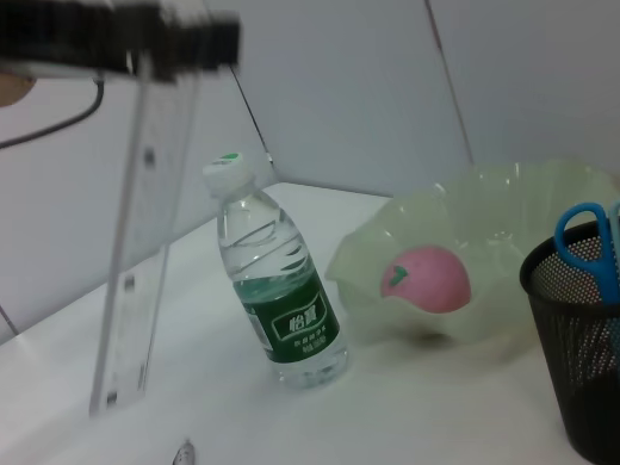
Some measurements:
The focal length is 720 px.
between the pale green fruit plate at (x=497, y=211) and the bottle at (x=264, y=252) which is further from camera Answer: the pale green fruit plate
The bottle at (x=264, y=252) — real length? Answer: around 18.0 cm
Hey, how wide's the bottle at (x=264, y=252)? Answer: around 5.8 cm
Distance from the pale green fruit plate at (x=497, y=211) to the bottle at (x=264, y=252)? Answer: around 22.8 cm
